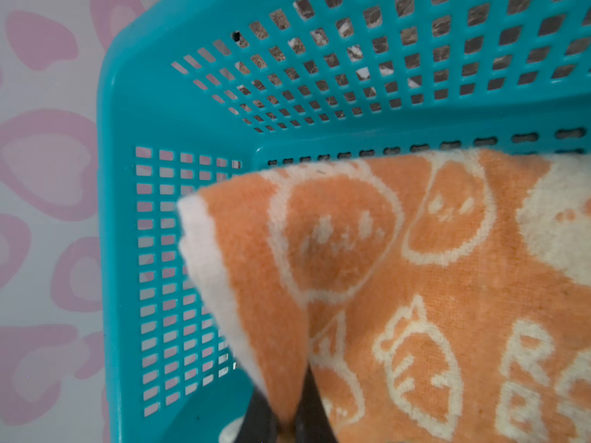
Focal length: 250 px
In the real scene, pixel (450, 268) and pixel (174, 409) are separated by 19.6 cm, point to point.
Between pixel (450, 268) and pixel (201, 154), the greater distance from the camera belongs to pixel (201, 154).
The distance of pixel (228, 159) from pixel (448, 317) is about 16.9 cm.
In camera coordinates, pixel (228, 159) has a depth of 19.4 cm.
